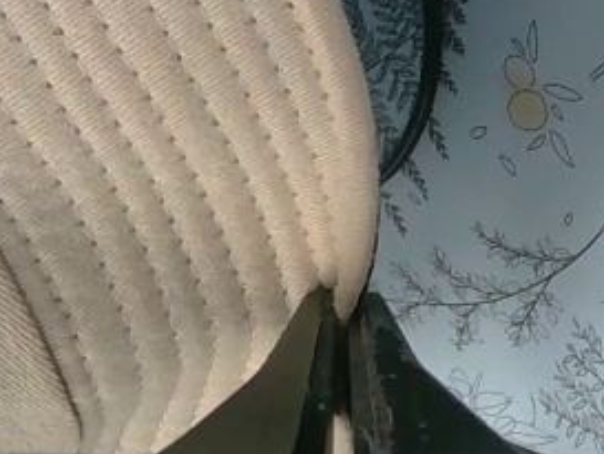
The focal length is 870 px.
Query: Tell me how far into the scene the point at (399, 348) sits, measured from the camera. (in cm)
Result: Approx. 11.2 cm.
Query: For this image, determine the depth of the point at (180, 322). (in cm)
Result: Approx. 14.3 cm.
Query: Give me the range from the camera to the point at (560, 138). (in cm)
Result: Approx. 21.2 cm.
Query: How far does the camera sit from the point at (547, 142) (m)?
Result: Approx. 0.216 m.
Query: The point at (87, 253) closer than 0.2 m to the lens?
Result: Yes.
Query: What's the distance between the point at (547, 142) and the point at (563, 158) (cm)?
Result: Approx. 0.6 cm.
